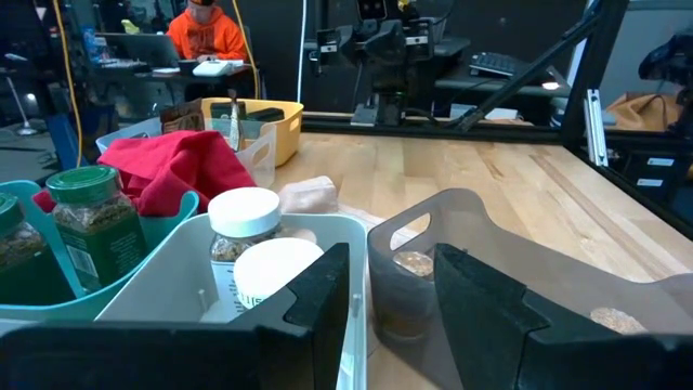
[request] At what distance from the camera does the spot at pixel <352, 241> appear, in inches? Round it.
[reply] Around 11 in.
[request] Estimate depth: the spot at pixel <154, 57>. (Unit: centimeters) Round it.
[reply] About 230 cm.
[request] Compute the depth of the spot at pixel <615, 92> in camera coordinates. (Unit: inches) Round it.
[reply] It's 62 in away.
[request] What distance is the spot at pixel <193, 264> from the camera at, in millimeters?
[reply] Looks like 273 mm.
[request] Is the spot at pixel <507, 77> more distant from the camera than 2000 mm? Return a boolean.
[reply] False
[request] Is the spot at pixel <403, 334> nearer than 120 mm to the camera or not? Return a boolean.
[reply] False
